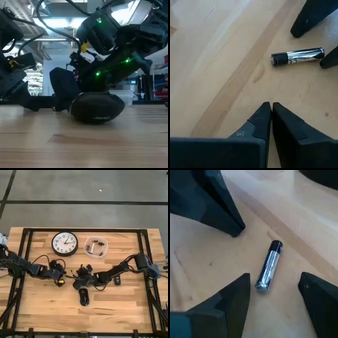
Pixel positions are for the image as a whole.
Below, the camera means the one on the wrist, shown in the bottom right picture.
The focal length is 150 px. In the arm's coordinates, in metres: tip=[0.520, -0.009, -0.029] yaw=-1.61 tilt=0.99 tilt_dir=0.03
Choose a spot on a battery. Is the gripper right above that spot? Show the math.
Battery: at (270, 266)
Where the gripper would land: (279, 282)
Gap right in the picture: about -0.005 m
Gap up in the picture: about 0.009 m
Picture right, in the arm's axes = (cos(yaw), sin(yaw)) = (cos(-1.61), sin(-1.61)) = (-0.039, -0.999)
Picture up, in the arm's axes = (-sin(yaw), cos(yaw)) = (0.999, -0.039)
Move = gap right * picture right + gap up * picture up = -0.005 * (-0.039, -0.999) + 0.009 * (0.999, -0.039) = (0.009, 0.005) m
Goal = tip + move = (0.520, -0.009) + (0.009, 0.005) = (0.529, -0.004) m
Distance to move = sqrt(0.009^2 + 0.005^2) = 0.010 m
Lined up (within 0.02 m)? 0.010 < 0.02, so yes
